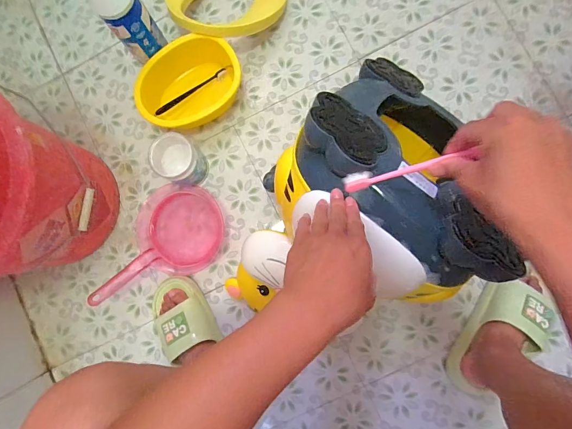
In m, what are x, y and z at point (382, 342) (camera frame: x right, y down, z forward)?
(0.191, 0.257, 0.677)

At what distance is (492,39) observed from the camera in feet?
2.373

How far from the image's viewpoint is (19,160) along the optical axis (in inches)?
15.42

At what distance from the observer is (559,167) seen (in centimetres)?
24.7

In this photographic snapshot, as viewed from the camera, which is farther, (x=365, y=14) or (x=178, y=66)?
(x=365, y=14)

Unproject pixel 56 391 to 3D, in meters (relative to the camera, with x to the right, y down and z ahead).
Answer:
(-0.187, 0.145, 0.250)

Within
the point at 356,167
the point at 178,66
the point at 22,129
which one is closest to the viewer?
the point at 356,167

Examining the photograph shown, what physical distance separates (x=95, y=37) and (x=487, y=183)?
0.843m

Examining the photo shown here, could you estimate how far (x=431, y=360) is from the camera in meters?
0.678

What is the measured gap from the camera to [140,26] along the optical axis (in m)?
0.552

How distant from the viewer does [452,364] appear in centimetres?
67.6

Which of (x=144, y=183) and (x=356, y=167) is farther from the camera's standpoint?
(x=144, y=183)

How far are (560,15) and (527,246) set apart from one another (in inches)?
29.87

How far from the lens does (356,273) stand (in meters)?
0.276

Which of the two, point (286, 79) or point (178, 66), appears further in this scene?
point (286, 79)

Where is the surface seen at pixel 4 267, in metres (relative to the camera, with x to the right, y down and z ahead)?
(-0.378, 0.071, 0.405)

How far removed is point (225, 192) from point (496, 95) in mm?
597

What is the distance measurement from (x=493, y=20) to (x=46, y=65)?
0.996m

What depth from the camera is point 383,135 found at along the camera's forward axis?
1.310 feet

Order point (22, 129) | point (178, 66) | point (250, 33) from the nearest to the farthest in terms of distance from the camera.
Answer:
point (22, 129) → point (178, 66) → point (250, 33)

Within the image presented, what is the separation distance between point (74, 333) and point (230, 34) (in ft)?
2.419

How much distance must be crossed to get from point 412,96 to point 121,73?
61.7 centimetres

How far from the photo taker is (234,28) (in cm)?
69.0
